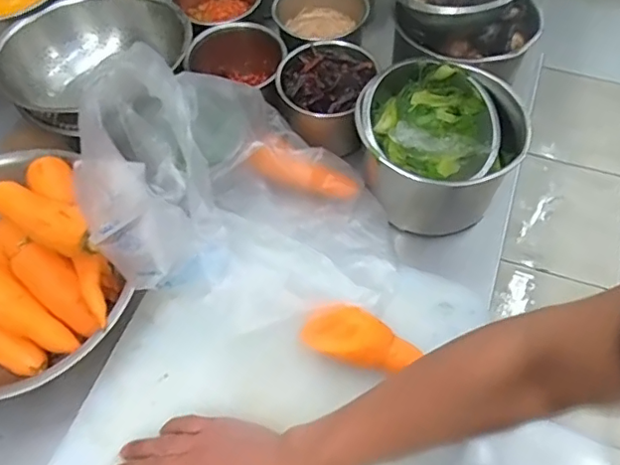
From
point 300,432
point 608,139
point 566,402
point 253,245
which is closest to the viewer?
point 566,402

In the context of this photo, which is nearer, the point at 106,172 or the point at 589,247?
the point at 106,172

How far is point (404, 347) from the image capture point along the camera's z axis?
20.91 inches

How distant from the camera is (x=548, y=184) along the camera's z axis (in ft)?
5.352

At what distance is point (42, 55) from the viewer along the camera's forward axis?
689 mm

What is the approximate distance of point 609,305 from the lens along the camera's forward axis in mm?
333

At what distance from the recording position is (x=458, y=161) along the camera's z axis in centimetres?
61.0

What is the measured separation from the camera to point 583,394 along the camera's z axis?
1.103 ft

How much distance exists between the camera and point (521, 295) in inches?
58.83

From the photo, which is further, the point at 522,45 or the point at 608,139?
the point at 608,139

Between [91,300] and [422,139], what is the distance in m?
0.373

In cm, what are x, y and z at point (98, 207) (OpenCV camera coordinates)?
(-18.0, -2.2, 47.8)

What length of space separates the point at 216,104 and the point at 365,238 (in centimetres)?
21.2

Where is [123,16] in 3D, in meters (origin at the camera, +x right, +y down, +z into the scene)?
(-0.237, -0.275, 0.714)

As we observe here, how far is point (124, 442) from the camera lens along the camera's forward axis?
20.50 inches

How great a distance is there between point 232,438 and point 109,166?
0.259 m

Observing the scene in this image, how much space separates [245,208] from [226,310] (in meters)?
0.122

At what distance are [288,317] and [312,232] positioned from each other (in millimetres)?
125

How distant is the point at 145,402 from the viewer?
0.539 meters

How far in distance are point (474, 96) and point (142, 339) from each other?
0.441 meters

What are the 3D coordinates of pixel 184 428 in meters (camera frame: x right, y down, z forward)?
(-0.112, 0.176, 0.503)

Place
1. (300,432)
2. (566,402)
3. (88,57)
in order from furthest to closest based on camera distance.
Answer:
1. (88,57)
2. (300,432)
3. (566,402)

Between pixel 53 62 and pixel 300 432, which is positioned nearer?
pixel 300 432
